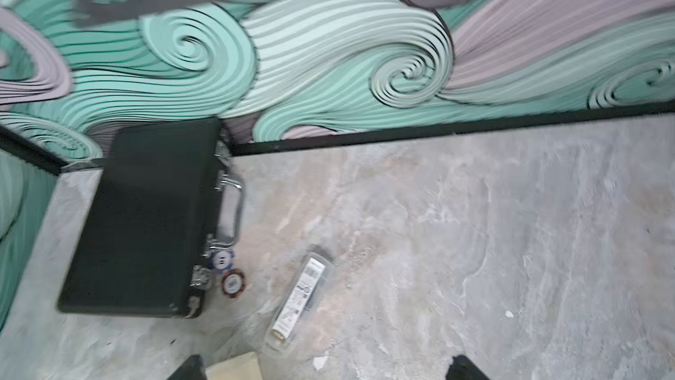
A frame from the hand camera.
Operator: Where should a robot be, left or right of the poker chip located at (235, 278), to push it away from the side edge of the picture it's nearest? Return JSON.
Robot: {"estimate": "left"}
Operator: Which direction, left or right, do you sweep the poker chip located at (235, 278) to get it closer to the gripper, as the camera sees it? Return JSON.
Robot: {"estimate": "right"}
